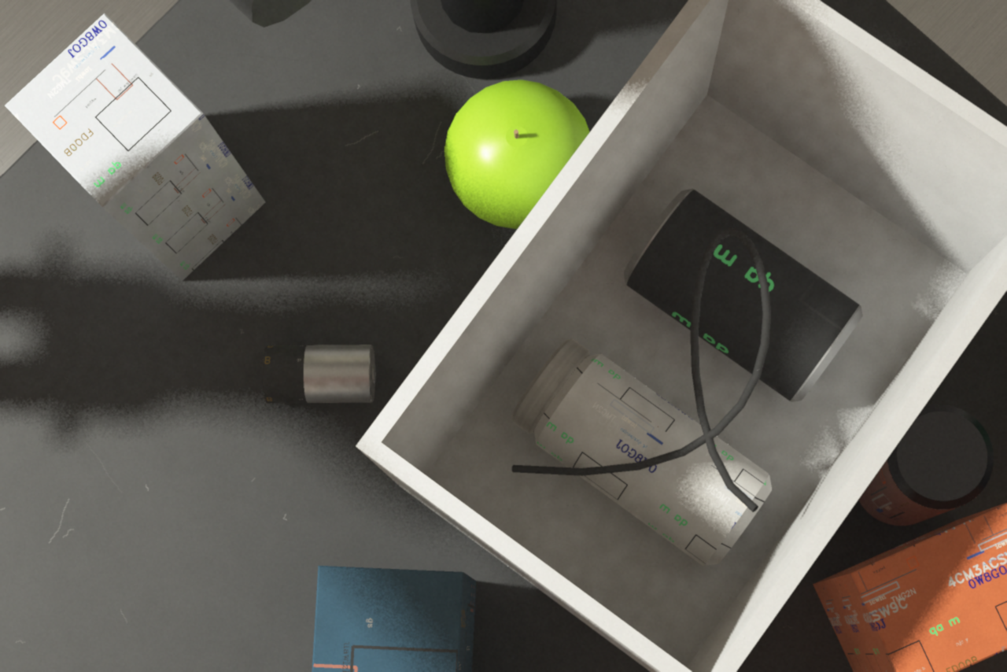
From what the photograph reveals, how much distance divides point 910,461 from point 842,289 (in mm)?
173

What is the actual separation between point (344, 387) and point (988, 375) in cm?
36.8

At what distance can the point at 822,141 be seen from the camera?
1.066 m

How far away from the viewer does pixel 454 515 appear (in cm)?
87.9

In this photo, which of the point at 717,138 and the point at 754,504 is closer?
the point at 754,504

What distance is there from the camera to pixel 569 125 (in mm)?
1064

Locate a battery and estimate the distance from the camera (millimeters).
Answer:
(319, 374), 1082 millimeters

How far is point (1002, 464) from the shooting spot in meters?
1.091

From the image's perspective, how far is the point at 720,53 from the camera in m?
1.048

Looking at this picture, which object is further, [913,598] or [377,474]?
[377,474]

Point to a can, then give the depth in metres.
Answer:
(931, 468), 0.959 metres

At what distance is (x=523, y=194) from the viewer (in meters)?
1.059

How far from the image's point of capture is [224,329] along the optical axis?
3.680ft

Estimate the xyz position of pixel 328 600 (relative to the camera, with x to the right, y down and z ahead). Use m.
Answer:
(-0.089, 0.134, 0.971)

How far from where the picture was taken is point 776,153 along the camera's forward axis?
112.2 centimetres

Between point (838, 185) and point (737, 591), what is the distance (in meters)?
0.243

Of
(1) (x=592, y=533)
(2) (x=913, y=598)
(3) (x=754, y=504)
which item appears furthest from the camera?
(1) (x=592, y=533)

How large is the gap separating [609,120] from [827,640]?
1.145 ft

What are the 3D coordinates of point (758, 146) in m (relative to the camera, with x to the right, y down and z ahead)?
(0.149, -0.111, 1.124)
